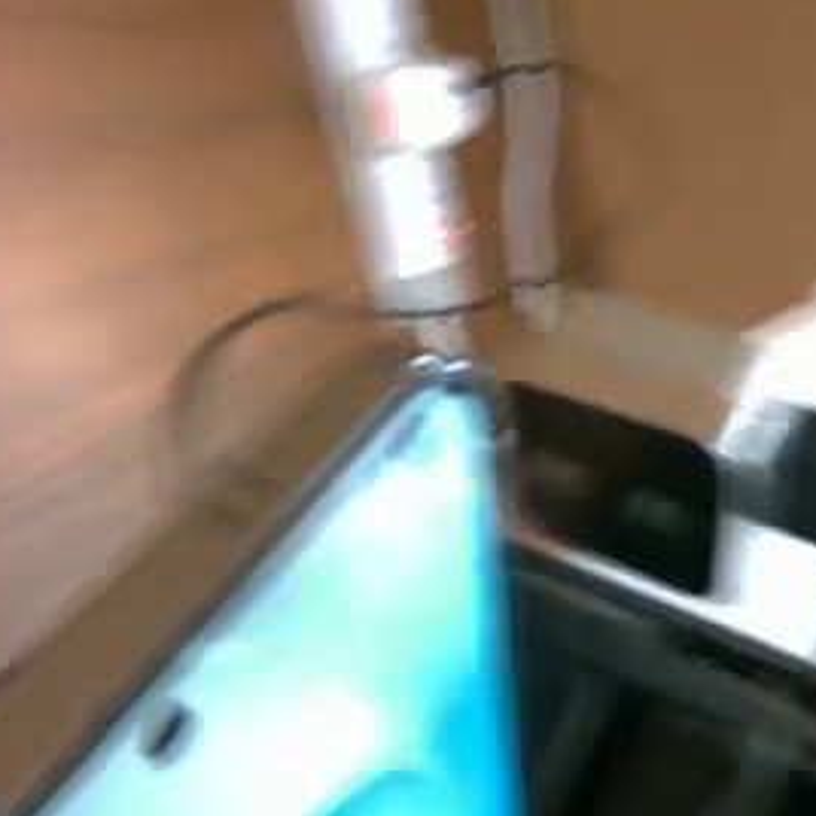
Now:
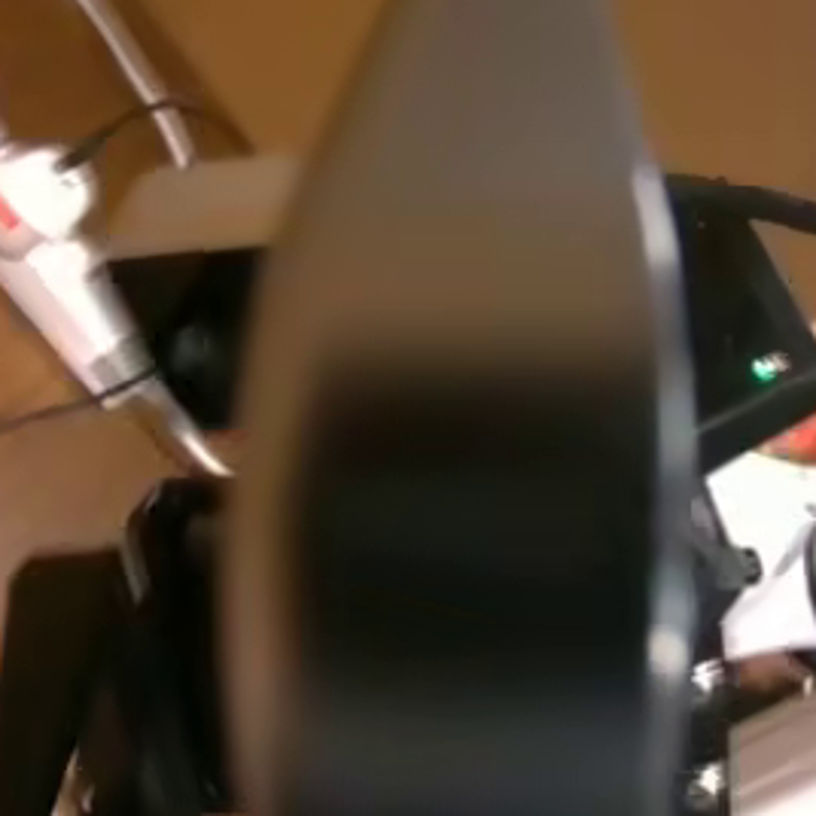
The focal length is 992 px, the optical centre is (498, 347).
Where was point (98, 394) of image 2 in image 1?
[379, 311]
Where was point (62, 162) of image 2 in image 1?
[461, 85]
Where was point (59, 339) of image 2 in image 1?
[366, 249]
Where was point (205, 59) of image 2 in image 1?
[565, 38]
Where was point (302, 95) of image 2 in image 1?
[641, 105]
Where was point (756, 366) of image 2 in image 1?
moved
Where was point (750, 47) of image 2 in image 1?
out of view
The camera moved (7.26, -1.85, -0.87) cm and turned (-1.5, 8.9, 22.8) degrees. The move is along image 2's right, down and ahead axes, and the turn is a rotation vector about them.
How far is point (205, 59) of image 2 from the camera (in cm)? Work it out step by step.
Same point in image 1: (565, 38)
Lens distortion: small
Without the rotation = (565, 38) rotated by (1.5, -8.9, -22.8) degrees = (282, 35)
Shift in x = 282 − 205 = 77 px
Pixels from centre = 282 − 498 = -216 px
Depth = (focal length × move right − pixels from centre × move ahead) / shift = (992 × 7.26 − (-216) × (-0.87)) / 77 = (7201.92 − 187.92) / 77 = 7014 / 77 = 91.1 cm
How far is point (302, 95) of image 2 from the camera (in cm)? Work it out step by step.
Same point in image 1: (641, 105)
Lens distortion: small
Without the rotation = (641, 105) rotated by (1.5, -8.9, -22.8) degrees = (380, 72)
Shift in x = 380 − 302 = 78 px
Pixels from centre = 380 − 498 = -118 px
Depth = (focal length × move right − pixels from centre × move ahead) / shift = (992 × 7.26 − (-118) × (-0.87)) / 78 = (7201.92 − 102.66) / 78 = 7099.26 / 78 = 91.0 cm
